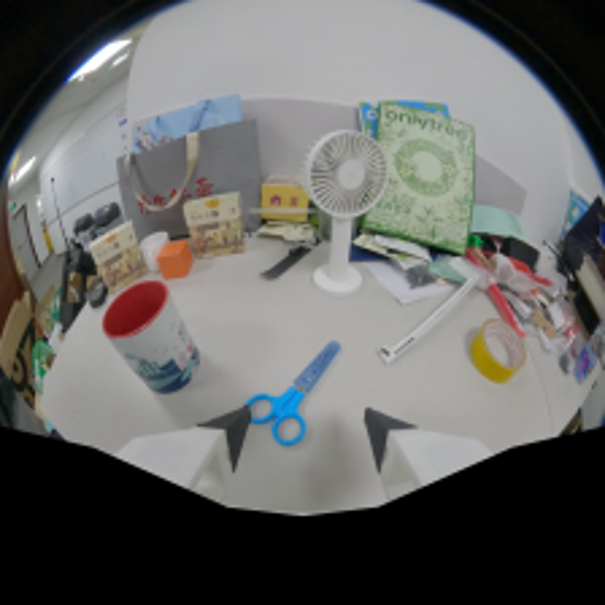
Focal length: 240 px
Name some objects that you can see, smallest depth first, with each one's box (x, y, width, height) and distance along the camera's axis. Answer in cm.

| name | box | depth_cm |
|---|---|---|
| blue scissors | [246, 340, 94, 106] | 20.2 |
| white and red mug | [103, 281, 97, 113] | 22.4 |
| white desk fan | [305, 130, 84, 167] | 23.2 |
| red pen | [465, 248, 59, 90] | 29.7 |
| beige snack box | [89, 221, 60, 73] | 32.0 |
| gray paper bag | [116, 119, 146, 121] | 34.0 |
| green paper package | [362, 103, 113, 151] | 34.2 |
| orange cube | [157, 240, 37, 41] | 34.8 |
| beige snack box | [184, 192, 62, 67] | 36.9 |
| yellow box | [262, 176, 46, 45] | 41.7 |

